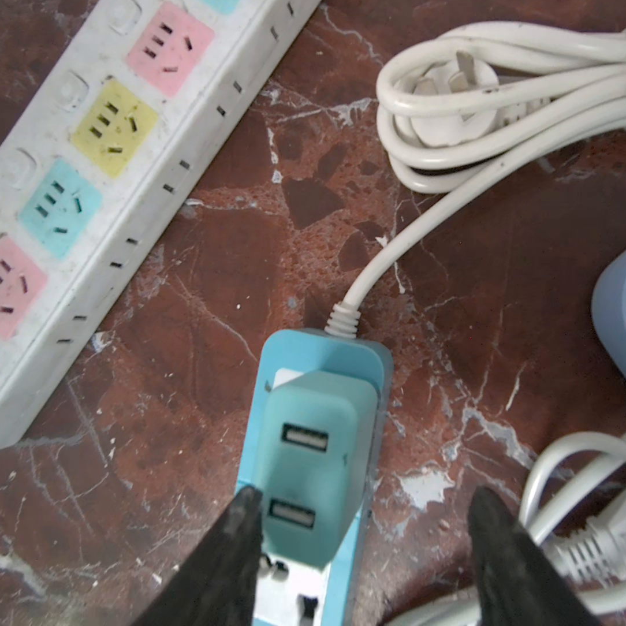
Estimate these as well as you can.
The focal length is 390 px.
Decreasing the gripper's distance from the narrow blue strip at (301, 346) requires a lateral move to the left.
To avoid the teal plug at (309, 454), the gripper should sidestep right.
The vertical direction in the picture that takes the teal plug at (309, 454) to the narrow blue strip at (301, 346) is up.
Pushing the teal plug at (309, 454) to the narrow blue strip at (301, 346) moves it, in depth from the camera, farther
